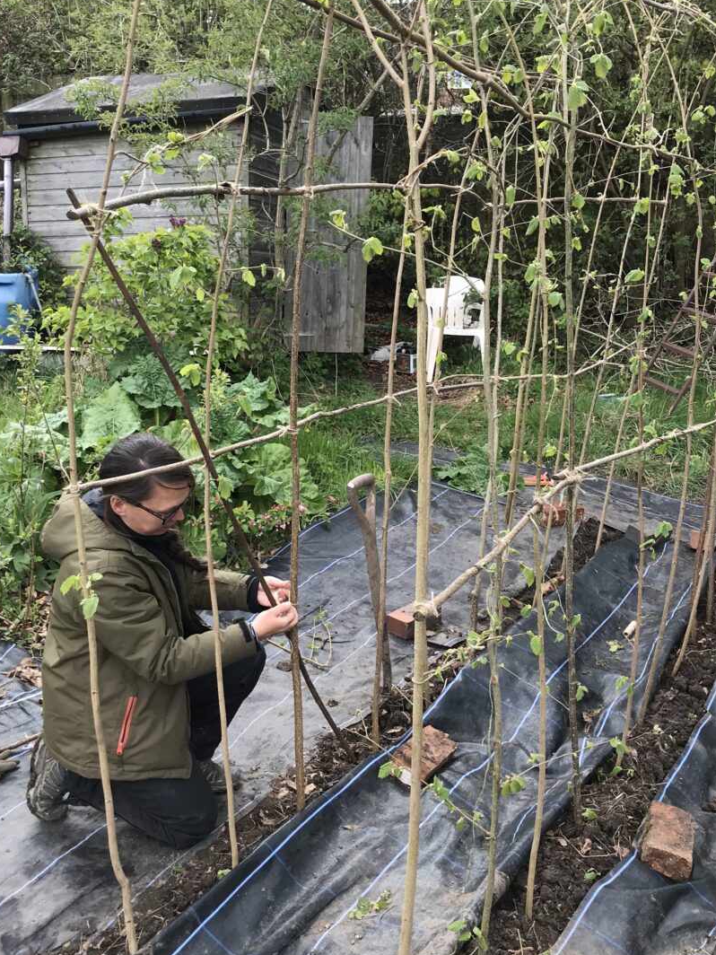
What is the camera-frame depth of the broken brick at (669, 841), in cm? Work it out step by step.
Opposite edges: (666, 803), (666, 878)
Physical size parallel to the image plane ≈ 22.0 cm
Size in the image = 878 - 803 = 75 px
Focal length ≈ 760 px
Depth = focal length · physical size / size in the image = 760 · 22.0 / 75 = 222.9 cm
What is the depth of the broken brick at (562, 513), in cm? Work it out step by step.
Opposite edges: (540, 515), (584, 514)
Physical size parallel to the image plane ≈ 25.1 cm
Size in the image = √((584 - 540)² + (515 - 514)²) = 44 px
Depth = focal length · physical size / size in the image = 760 · 25.1 / 44 = 433.5 cm
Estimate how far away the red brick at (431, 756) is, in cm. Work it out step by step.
Opposite edges: (398, 780), (445, 732)
Physical size parallel to the image plane ≈ 23.3 cm
Size in the image = √((445 - 398)² + (780 - 732)²) = 67 px
Depth = focal length · physical size / size in the image = 760 · 23.3 / 67 = 264.3 cm
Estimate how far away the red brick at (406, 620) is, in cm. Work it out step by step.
Opposite edges: (387, 631), (439, 611)
Physical size parallel to the image plane ≈ 25.3 cm
Size in the image = √((439 - 387)² + (631 - 611)²) = 56 px
Depth = focal length · physical size / size in the image = 760 · 25.3 / 56 = 343.4 cm
